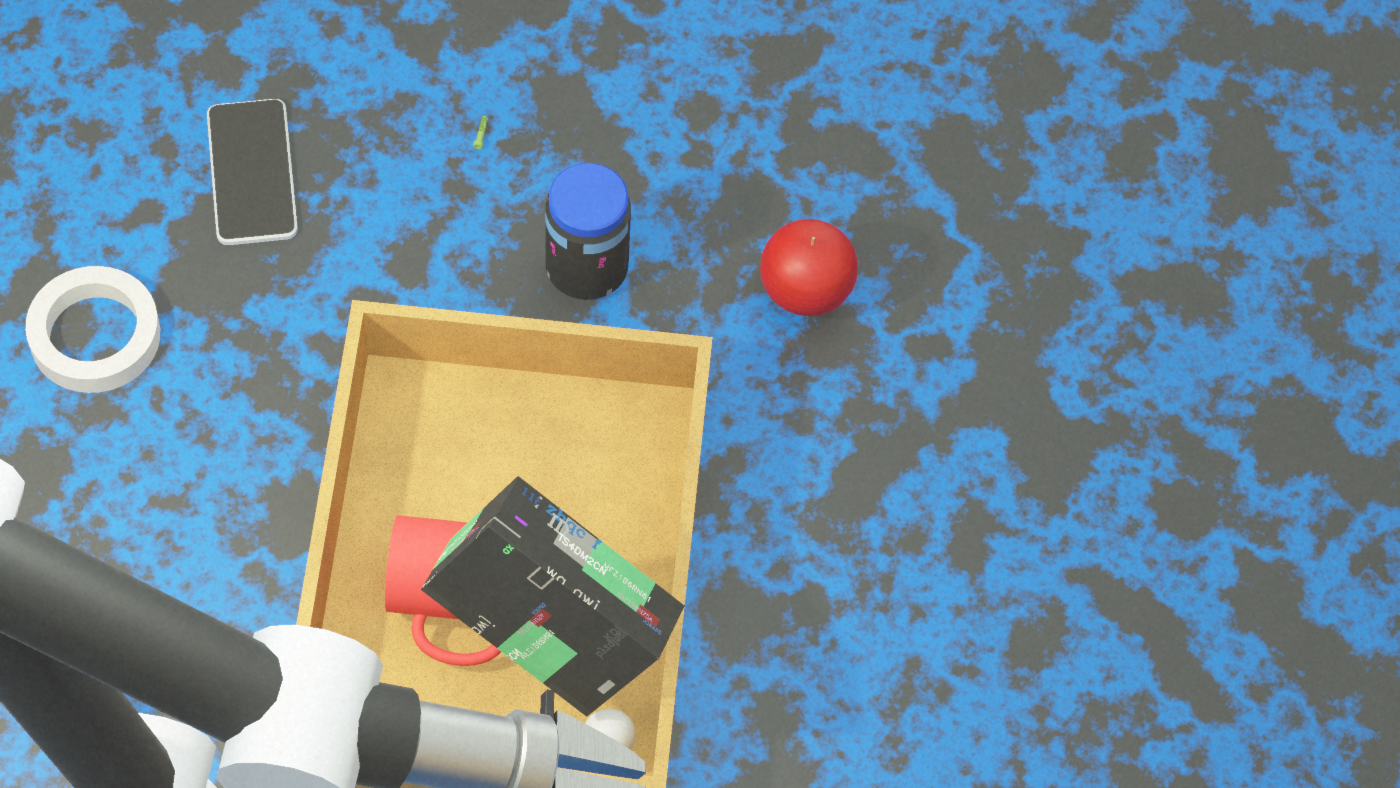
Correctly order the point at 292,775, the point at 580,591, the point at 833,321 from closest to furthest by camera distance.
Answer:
the point at 292,775
the point at 580,591
the point at 833,321

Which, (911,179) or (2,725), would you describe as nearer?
(2,725)

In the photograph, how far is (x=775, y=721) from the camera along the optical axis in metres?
2.342

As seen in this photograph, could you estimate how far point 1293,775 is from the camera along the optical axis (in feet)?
7.678

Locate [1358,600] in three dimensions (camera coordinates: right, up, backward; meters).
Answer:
(0.545, -0.171, -2.417)

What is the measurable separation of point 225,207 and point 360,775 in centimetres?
79.3

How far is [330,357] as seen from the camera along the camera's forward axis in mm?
2480

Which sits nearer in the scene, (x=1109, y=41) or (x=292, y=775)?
(x=292, y=775)

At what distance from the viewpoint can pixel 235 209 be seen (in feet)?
8.318

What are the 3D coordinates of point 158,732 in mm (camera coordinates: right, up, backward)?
(-398, -249, -2148)

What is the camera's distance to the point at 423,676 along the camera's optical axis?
2.343 metres

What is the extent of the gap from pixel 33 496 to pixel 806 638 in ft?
2.120

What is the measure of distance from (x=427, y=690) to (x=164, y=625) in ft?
1.740

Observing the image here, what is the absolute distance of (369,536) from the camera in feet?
7.871

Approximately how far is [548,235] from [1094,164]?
19.98 inches

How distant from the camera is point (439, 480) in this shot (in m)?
2.426

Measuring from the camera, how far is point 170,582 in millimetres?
2375
